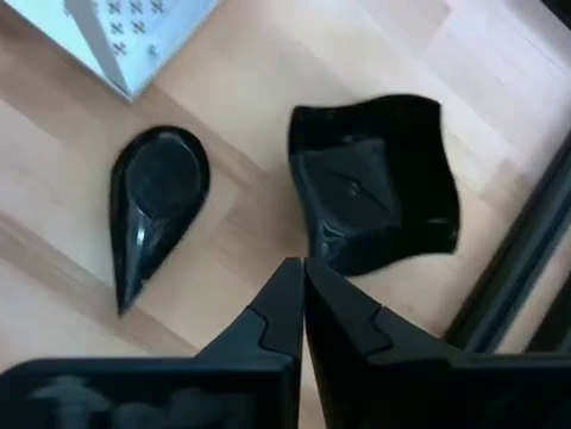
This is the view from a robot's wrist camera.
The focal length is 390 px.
The teardrop plate at [158, 190] is how far from the square plate at [372, 185]? Reply in plain English.
It comes to 117 millimetres.
depth from camera for the surface at [294, 315]
Reply in plain English.
72 millimetres.
Need to know the nearer one: the teardrop plate at [158, 190] or the square plate at [372, 185]. Reply in plain English.
Pretty sure it's the teardrop plate.
Please report the distance between the lens and the surface at [280, 82]. Reply in plain English.
The camera is 224 millimetres from the surface at [280, 82].
I'm checking: the surface at [64, 145] further than 89 millimetres from the camera? Write 1 for yes and 0 for no.
1
Checking: how far is the surface at [64, 145] from the surface at [280, 82]? Reply in plain English.
Looks like 122 millimetres.
